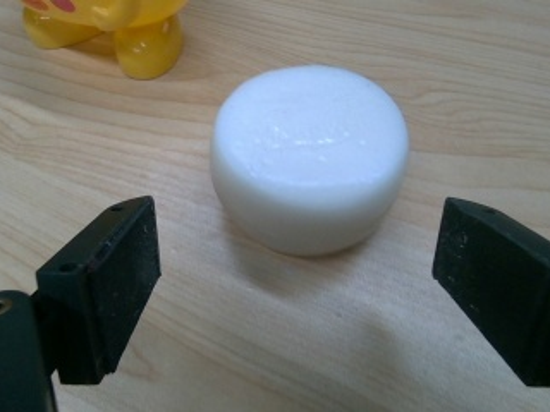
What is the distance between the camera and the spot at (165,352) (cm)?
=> That's 11.8 cm.
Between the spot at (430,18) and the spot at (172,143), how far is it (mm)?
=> The distance is about 160 mm.
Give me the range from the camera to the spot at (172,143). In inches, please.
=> The camera is 6.4 in from the spot at (172,143).
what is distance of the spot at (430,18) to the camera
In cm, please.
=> I'd estimate 21.0 cm.
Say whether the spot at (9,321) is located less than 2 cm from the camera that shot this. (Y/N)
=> N
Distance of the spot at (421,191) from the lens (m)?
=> I'd say 0.149 m.
